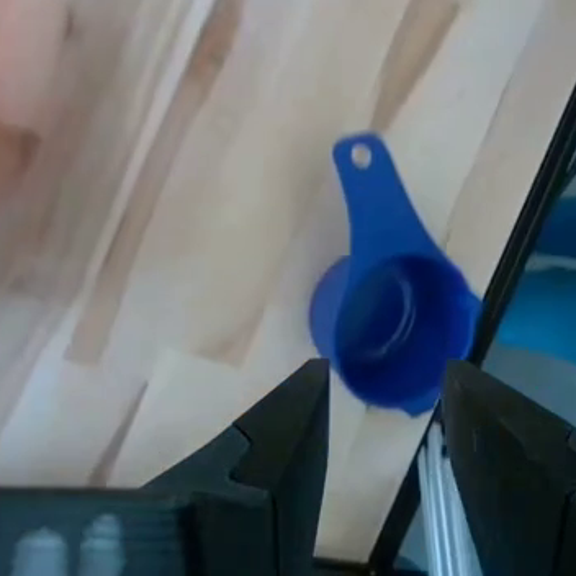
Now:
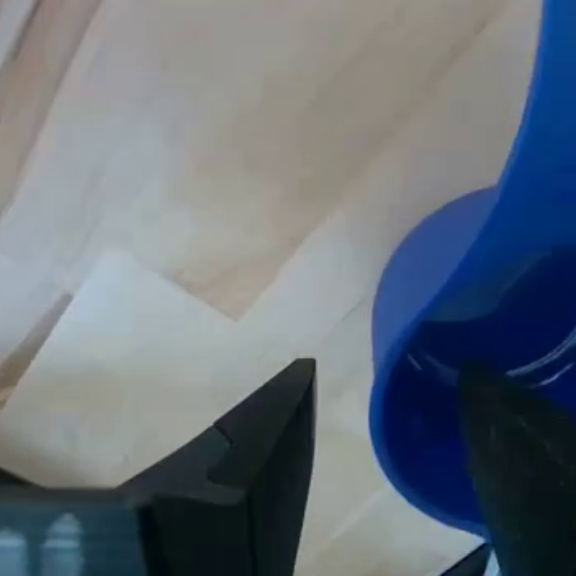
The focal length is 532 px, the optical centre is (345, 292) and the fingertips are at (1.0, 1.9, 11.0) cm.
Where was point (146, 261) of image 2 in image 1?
[183, 348]
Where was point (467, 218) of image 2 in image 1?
[341, 269]
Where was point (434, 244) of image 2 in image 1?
[329, 290]
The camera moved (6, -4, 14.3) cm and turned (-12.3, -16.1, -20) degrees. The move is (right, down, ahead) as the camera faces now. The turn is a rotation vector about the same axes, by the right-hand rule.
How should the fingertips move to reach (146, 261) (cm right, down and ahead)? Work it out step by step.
Match in image 1: (183, 348)
Lens distortion: small
Corrected for the turn = (183, 348) rotated by (12.3, 16.1, 20) degrees = (345, 204)
Parallax in x = 345 - 146 = 199 px
Pixels from centre = 345 - 345 = 0 px
Depth = (focal length × move right - pixels from centre × move ahead) / parallax = (532 × 6 - 0 × 14.3) / 199 = (3192 - 0) / 199 = 3192 / 199 = 16.0 cm
Right of the camera = (x - centre x) × depth / focal length = (146 - 345) × 16.0 / 532 = -6.0 cm
Down from the camera = (y - centre y) × depth / focal length = (261 - 292) × 16.0 / 532 = -0.9 cm
Offset = (right, down, depth) - fingertips = (-6.0, -0.9, 16.0) - (1.0, 1.9, 11.0) = (-7.0, -2.8, 5.0) cm
Would the fingertips close on that exact spot? no
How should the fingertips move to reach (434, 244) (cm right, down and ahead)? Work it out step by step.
Match in image 1: (329, 290)
Lens distortion: small
Corrected for the turn = (329, 290) rotated by (12.3, 16.1, 20) degrees = (503, 195)
Parallax in x = 503 - 434 = 69 px
Pixels from centre = 503 - 345 = 158 px
Depth = (focal length × move right - pixels from centre × move ahead) / parallax = (532 × 6 - 158 × 14.3) / 69 = (3192 - 2259.4) / 69 = 932.6 / 69 = 13.5 cm
Right of the camera = (x - centre x) × depth / focal length = (434 - 345) × 13.5 / 532 = 2.3 cm
Down from the camera = (y - centre y) × depth / focal length = (244 - 292) × 13.5 / 532 = -1.2 cm
Offset = (right, down, depth) - fingertips = (2.3, -1.2, 13.5) - (1.0, 1.9, 11.0) = (1.3, -3.1, 2.5) cm
Would the fingertips close on that exact spot? no
